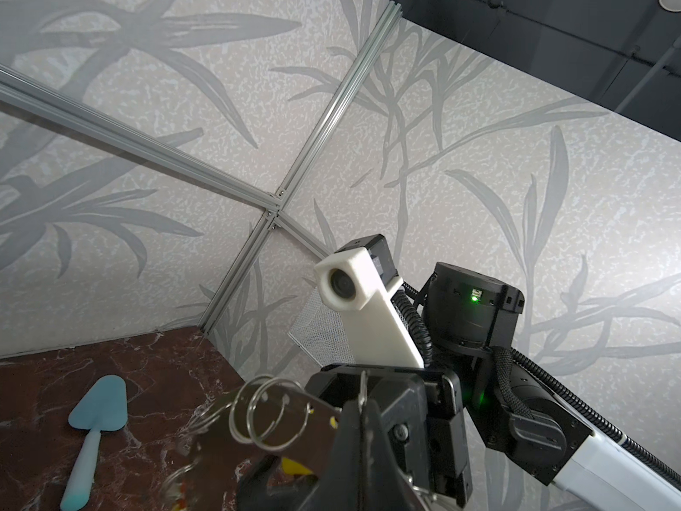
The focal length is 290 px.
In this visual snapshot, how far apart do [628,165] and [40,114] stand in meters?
0.940

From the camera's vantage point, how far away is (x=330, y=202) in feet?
2.539

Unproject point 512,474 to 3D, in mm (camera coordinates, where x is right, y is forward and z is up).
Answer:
(351, 569, -413)

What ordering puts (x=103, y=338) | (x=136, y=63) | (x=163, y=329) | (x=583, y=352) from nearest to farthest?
1. (x=136, y=63)
2. (x=583, y=352)
3. (x=103, y=338)
4. (x=163, y=329)

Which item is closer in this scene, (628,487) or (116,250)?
(628,487)

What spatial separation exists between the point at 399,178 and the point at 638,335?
1.840 ft

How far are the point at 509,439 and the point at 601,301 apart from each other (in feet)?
1.673

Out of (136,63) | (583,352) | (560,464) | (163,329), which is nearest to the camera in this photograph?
(560,464)

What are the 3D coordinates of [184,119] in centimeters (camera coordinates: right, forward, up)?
(-26.8, 52.3, 22.1)

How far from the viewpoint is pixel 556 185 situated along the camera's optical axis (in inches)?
22.81

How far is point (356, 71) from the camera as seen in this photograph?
74.7 centimetres

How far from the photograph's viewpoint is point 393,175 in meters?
0.715

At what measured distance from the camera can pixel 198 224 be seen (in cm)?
67.4

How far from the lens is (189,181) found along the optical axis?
59.7cm

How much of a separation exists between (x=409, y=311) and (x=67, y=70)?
0.499m

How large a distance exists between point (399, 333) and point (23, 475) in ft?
1.730

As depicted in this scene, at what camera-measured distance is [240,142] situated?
2.071ft

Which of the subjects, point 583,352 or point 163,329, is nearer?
point 583,352

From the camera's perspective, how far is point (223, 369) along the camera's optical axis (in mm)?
746

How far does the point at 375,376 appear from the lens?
0.570ft

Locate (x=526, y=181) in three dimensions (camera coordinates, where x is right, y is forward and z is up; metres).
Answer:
(0.406, 0.601, 0.151)

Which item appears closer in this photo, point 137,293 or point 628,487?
point 628,487

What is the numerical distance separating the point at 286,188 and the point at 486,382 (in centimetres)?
67.9
